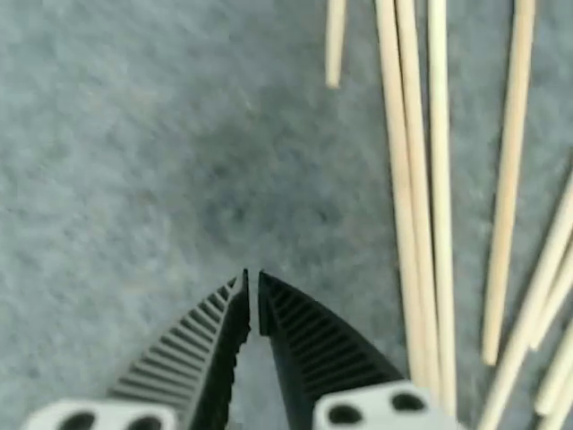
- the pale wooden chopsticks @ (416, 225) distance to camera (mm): 128
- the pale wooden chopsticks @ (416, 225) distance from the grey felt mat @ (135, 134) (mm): 94
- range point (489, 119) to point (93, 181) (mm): 127
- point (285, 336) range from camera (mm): 98
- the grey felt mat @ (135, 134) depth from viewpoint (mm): 132
